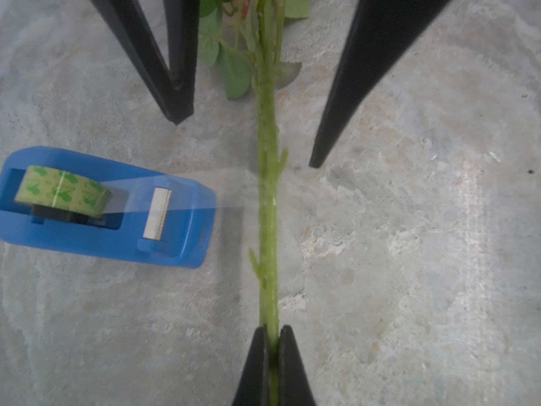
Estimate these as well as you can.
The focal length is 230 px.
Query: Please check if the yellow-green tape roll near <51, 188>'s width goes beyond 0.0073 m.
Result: Yep
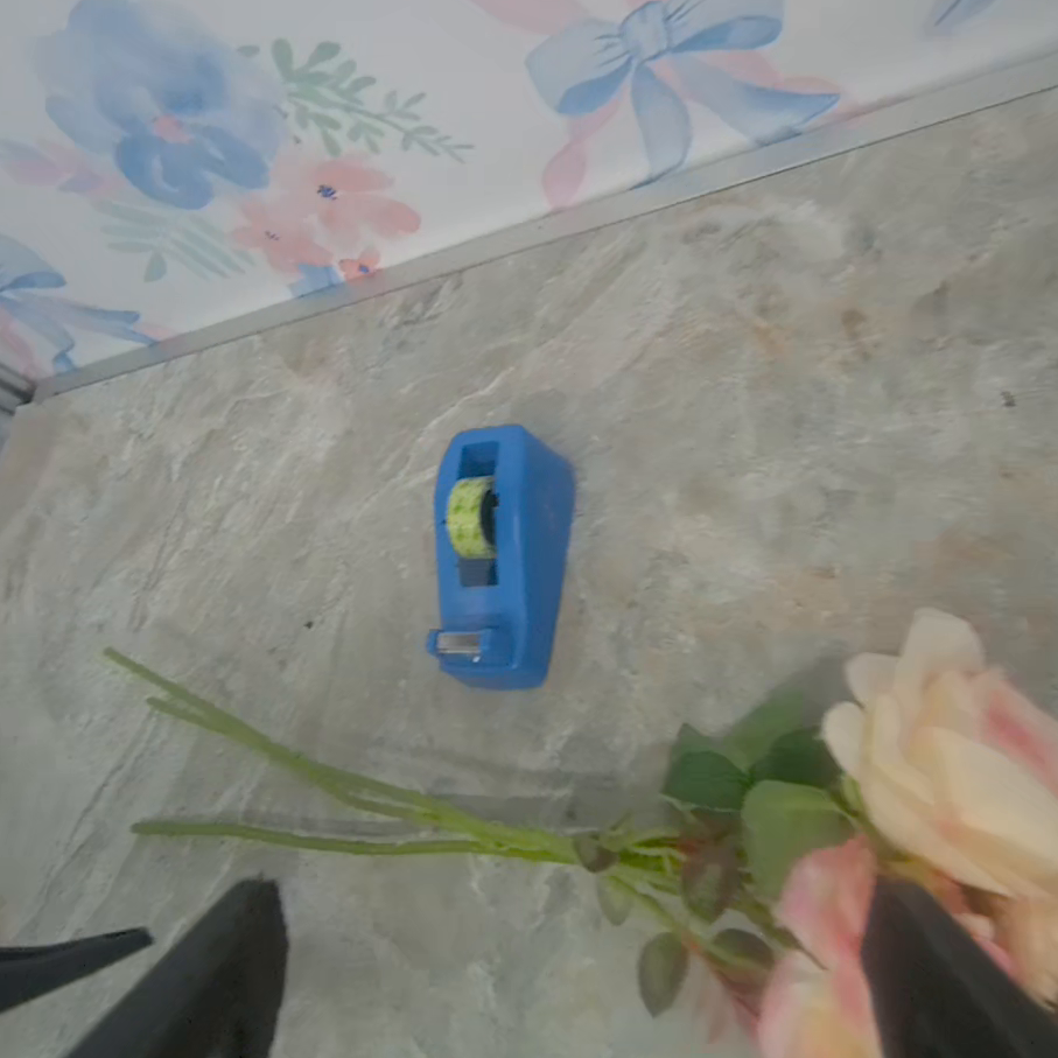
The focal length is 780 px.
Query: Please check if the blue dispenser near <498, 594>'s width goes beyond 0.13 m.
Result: Nope
